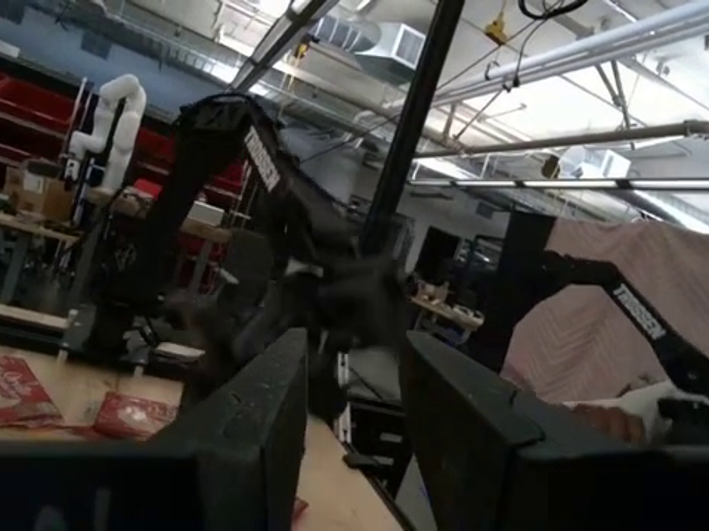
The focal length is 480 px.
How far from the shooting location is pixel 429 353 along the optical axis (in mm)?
91

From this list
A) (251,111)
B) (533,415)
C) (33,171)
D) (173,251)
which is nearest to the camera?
(533,415)

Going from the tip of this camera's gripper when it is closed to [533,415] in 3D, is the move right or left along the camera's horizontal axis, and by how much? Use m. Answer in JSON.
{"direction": "right", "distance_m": 0.024}

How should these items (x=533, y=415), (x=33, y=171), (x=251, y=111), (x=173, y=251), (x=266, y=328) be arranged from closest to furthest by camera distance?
(x=533, y=415) → (x=266, y=328) → (x=251, y=111) → (x=173, y=251) → (x=33, y=171)

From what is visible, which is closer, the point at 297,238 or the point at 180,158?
the point at 297,238

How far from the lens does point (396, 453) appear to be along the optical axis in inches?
32.99

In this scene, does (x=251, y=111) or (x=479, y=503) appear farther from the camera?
(x=251, y=111)

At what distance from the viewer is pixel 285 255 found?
421mm

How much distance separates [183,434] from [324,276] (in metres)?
0.338

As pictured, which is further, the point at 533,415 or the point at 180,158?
the point at 180,158

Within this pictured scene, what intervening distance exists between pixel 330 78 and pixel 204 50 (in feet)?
3.768

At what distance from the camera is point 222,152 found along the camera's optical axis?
23.54 inches

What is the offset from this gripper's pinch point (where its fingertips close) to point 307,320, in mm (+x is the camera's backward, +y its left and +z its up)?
(-276, 39, -25)

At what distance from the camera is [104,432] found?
48.9 cm

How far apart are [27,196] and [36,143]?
40.99 inches

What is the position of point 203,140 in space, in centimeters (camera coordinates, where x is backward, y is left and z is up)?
(-59.0, 19.2, 15.8)

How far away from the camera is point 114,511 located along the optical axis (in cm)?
3.4

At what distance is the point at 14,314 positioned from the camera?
687 mm

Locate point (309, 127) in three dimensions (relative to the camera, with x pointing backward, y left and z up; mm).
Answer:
(-4808, 465, 1392)

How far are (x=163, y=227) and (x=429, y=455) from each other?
0.634 meters

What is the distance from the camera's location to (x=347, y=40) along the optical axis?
3415mm

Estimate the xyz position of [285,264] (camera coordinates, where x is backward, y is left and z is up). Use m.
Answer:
(-0.415, 0.061, 0.001)

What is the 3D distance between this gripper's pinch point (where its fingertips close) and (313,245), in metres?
0.309

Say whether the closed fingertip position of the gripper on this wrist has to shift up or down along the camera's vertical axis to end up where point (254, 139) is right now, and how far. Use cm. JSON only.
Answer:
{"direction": "up", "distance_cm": 15.8}

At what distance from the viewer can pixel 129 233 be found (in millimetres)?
667

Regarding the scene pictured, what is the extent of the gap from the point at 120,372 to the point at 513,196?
4827mm

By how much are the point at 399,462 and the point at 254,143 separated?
1.983ft
